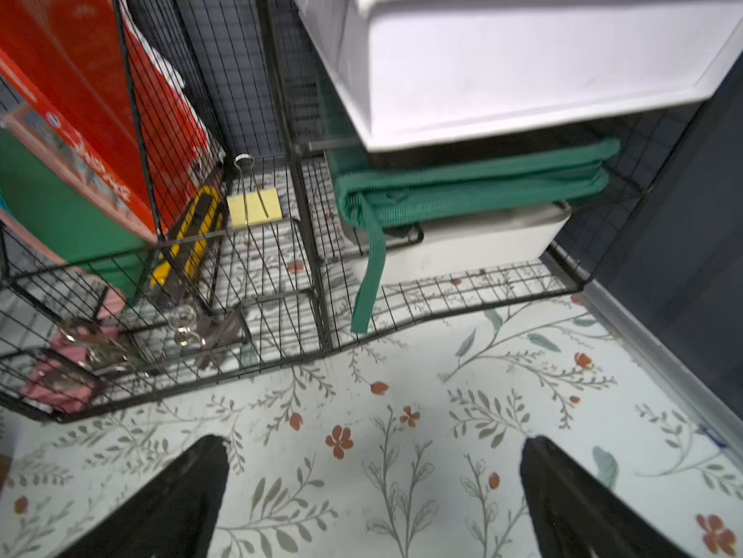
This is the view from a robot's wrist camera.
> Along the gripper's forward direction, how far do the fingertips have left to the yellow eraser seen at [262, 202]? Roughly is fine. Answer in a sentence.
The forward distance from the fingertips along the tool axis to the yellow eraser seen at [262, 202] is 26 cm.
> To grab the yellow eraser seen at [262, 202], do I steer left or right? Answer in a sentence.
The lateral correction needed for the yellow eraser seen at [262, 202] is to the left.
